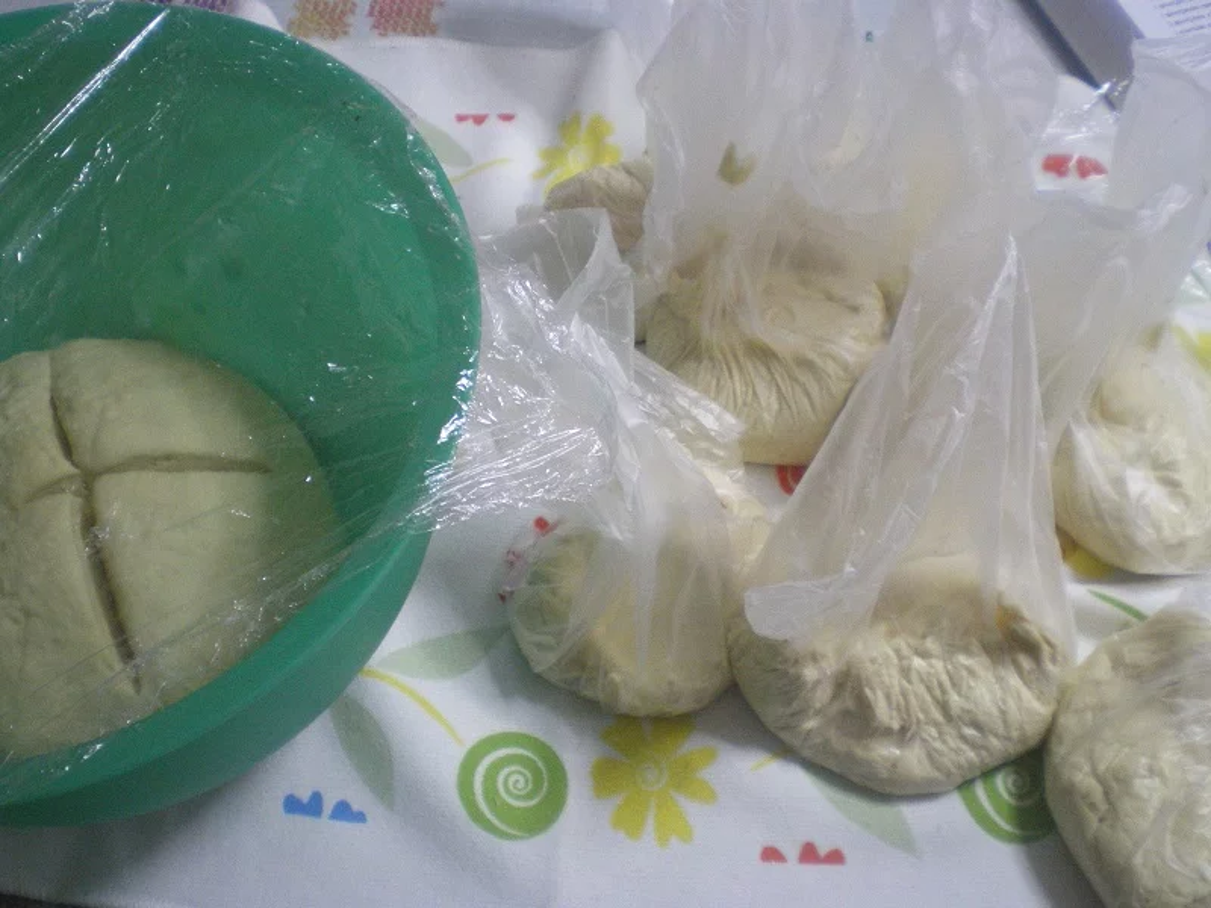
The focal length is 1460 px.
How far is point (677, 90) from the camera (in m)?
0.581
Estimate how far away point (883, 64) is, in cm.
59.0
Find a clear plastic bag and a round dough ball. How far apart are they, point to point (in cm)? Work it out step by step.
Clear plastic bag: pixel (921, 550), depth ≈ 54.8 cm
Round dough ball: pixel (907, 684), depth ≈ 53.6 cm
Gap in the image plane ≈ 4.9 cm
Depth gap = 54.8 - 53.6 = 1.2 cm
Total distance = √(gap in the image plane² + depth gap²) = √(4.9² + 1.2²) = 5.0 cm
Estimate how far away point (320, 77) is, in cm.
55.6
